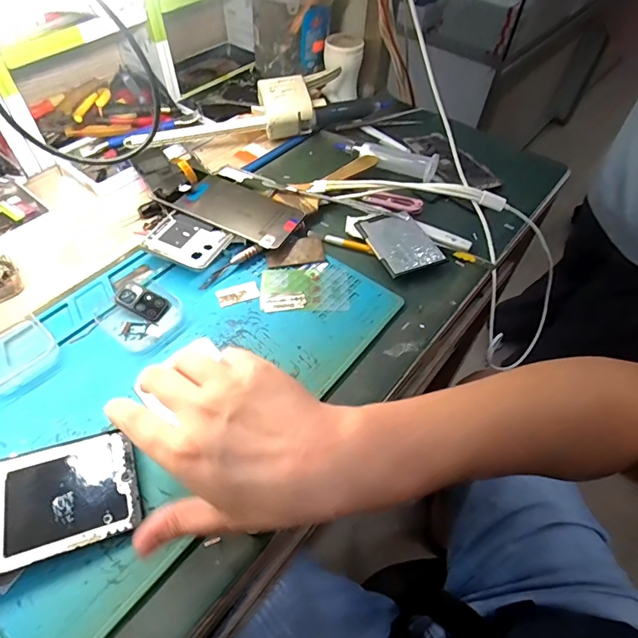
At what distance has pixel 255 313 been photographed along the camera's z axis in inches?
16.05

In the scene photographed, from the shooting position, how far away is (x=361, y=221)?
0.477 meters

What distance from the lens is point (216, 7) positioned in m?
0.703

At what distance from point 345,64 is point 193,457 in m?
0.580

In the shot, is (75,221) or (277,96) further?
(277,96)

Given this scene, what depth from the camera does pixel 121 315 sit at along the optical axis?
393mm

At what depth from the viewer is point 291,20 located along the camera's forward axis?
581 millimetres

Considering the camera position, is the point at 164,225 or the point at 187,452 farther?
the point at 164,225

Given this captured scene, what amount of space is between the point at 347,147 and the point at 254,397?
42.6 centimetres

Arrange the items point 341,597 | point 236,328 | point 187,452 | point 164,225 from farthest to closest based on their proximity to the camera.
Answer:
point 341,597 → point 164,225 → point 236,328 → point 187,452

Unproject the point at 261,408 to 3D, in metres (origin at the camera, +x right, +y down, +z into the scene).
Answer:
(-0.031, 0.049, 0.236)

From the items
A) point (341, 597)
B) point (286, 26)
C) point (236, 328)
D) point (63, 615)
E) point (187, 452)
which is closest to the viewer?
point (187, 452)

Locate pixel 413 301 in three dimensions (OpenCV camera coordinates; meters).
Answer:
(0.092, -0.017, 0.423)

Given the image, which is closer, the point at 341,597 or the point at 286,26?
the point at 341,597

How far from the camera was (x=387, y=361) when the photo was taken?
1.256 ft

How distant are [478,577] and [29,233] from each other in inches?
24.98

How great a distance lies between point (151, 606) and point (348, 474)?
0.533 ft

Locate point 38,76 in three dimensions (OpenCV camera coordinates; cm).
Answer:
(-37.5, -32.4, 58.1)

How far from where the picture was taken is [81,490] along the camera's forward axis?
0.965 feet

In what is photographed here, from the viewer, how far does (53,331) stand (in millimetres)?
383

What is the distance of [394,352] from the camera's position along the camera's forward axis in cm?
38.5

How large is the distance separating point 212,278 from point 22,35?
0.378 metres

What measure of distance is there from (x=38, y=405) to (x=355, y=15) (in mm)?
649
